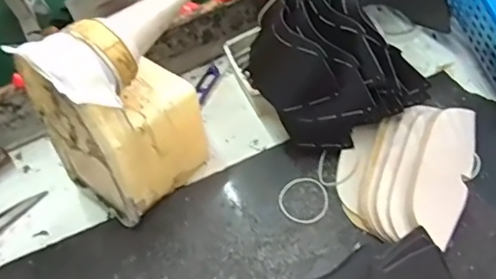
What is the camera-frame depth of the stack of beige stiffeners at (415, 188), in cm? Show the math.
Opposite edges: (441, 108), (442, 251)
True size across the view ≈ 15.2 cm
Size in pixels = √((442 - 441)² + (251 - 108)²) = 143 px
Focal length ≈ 510 px
Distance = focal length × true size / size in pixels = 510 × 15.2 / 143 = 54.2 cm
